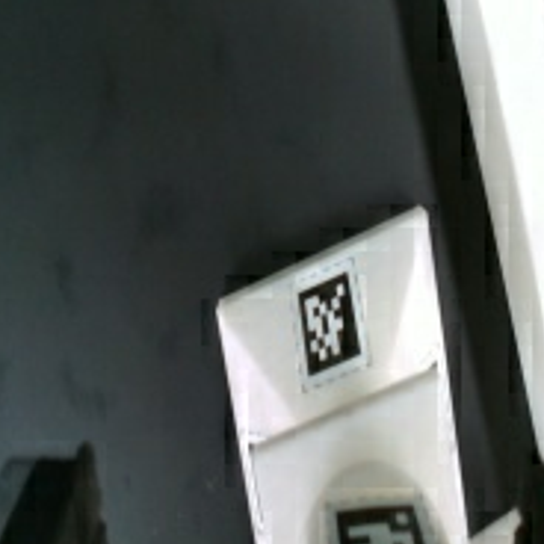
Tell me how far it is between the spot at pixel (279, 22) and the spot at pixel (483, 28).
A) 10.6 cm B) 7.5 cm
B) 7.5 cm

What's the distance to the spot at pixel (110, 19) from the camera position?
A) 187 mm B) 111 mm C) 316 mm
A) 187 mm

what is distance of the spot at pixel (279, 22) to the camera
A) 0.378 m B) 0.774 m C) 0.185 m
C) 0.185 m

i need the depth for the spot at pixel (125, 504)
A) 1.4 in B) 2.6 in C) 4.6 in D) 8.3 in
D) 8.3 in

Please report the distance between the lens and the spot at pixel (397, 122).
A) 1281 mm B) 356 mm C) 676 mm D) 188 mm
D) 188 mm

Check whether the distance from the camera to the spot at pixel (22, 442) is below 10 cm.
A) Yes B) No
B) No

